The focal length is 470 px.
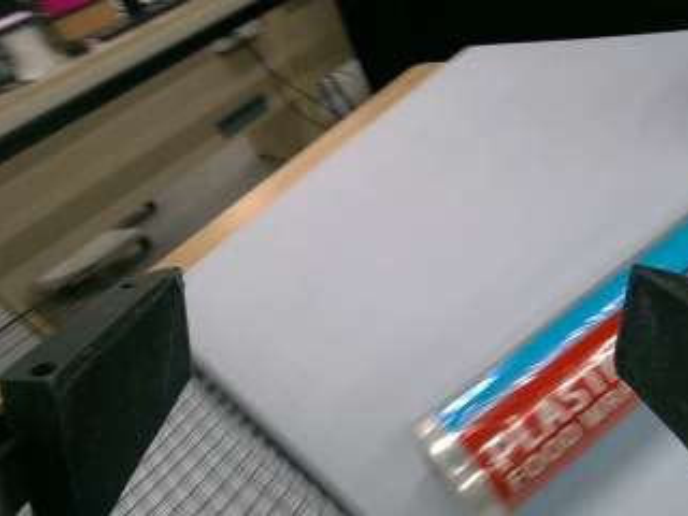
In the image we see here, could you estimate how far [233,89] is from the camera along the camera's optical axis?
1.540 metres

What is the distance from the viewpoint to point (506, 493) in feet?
0.603

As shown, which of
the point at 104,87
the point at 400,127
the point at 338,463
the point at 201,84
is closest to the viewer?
the point at 338,463

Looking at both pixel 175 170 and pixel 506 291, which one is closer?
pixel 506 291

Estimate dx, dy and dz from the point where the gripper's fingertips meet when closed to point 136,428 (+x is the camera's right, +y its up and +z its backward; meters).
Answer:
(-0.045, -0.020, 0.038)

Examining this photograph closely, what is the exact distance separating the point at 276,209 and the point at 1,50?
1.446 meters

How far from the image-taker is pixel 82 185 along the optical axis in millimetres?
1333

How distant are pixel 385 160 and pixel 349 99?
1.625m

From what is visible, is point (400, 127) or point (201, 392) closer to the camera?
point (201, 392)

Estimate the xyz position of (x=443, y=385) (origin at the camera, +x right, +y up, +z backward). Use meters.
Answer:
(0.060, -0.077, -0.280)

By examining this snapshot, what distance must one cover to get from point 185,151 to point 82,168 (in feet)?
0.992

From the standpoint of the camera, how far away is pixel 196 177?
2.251 metres

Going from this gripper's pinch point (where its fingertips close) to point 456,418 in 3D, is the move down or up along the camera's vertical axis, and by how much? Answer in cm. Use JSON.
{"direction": "down", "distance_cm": 6.0}

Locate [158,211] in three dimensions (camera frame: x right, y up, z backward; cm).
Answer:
(-83.1, 20.7, -209.8)

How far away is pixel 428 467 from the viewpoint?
246 mm

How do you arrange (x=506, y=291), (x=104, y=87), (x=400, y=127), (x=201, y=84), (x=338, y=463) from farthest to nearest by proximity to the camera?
(x=201, y=84) → (x=104, y=87) → (x=400, y=127) → (x=506, y=291) → (x=338, y=463)

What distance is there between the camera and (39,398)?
57 millimetres

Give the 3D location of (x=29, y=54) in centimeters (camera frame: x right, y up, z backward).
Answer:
(-97.8, 63.2, -145.3)

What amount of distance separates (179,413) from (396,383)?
16.3 centimetres

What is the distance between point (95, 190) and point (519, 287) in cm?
135.4

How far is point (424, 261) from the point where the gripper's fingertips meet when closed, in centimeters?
26.3

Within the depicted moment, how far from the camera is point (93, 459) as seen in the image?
2.50 inches

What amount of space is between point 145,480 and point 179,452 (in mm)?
26

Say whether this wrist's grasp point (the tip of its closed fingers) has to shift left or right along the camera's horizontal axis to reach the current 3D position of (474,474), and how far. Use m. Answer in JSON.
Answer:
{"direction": "right", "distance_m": 0.040}

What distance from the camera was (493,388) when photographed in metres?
0.201

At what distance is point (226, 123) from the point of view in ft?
5.110
